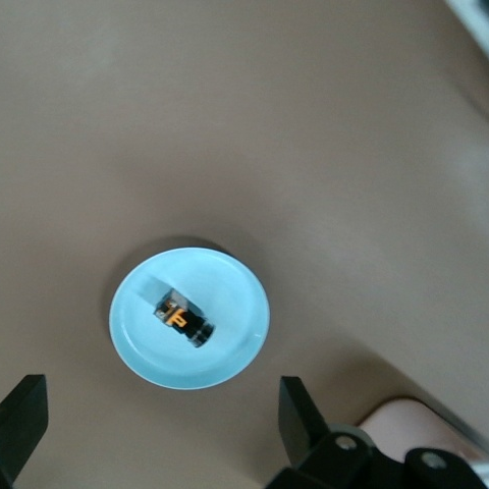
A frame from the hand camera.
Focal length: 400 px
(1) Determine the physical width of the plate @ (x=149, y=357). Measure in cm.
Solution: 19.0
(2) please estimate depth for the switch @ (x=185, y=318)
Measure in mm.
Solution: 439
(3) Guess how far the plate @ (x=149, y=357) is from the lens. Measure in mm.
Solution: 490
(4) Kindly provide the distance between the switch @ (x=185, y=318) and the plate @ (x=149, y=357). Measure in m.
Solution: 0.089
